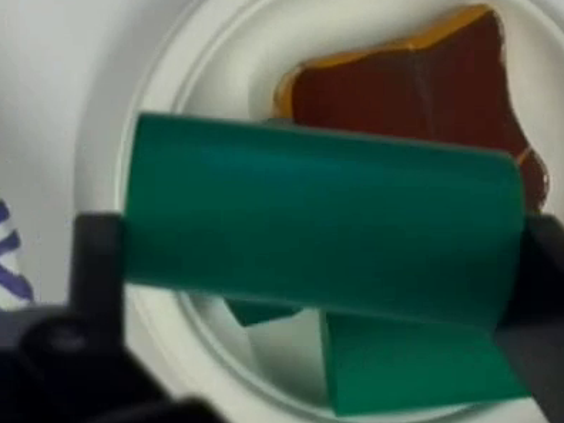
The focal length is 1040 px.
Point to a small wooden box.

Can't see any small wooden box.

Where in the image do you see a green cylinder block, and how far from the camera (in inches)?

x=325, y=220, 6.7 inches

